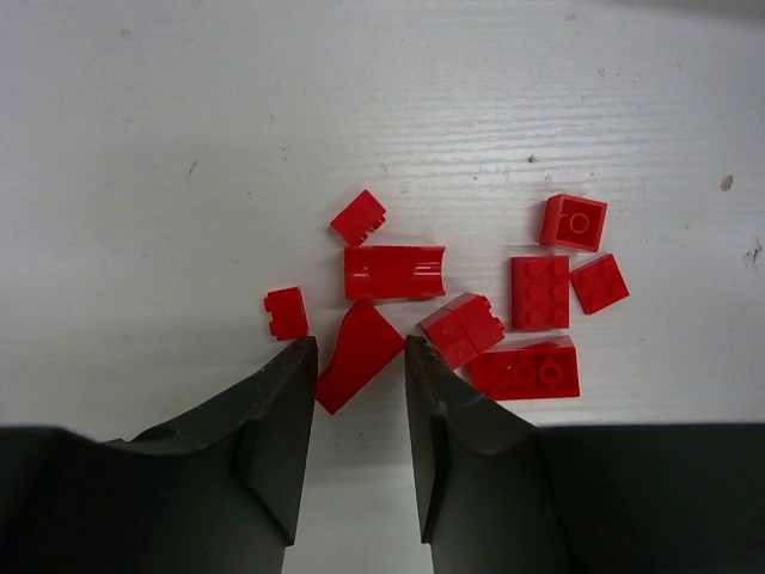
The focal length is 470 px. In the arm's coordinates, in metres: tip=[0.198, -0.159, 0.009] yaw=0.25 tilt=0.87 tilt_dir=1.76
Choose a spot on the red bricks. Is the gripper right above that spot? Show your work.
Red bricks: pixel (395, 270)
Spot straight below the gripper: (366, 344)
Offset right in the picture ≈ 0.009 m
Offset up in the picture ≈ 0.023 m
Picture right, in the arm's axes = (cos(yaw), sin(yaw)) = (cos(0.25), sin(0.25)) = (0.969, 0.247)
Picture up, in the arm's axes = (-sin(yaw), cos(yaw)) = (-0.247, 0.969)
Move = offset right × picture right + offset up × picture up = 0.009 × (0.969, 0.247) + 0.023 × (-0.247, 0.969) = (0.003, 0.025) m
Goal = tip + move = (0.198, -0.159) + (0.003, 0.025) = (0.201, -0.134) m
Distance to move = √(0.003² + 0.025²) = 0.025 m
Lined up (within 0.02 m)? 0.025 ≥ 0.02, so no
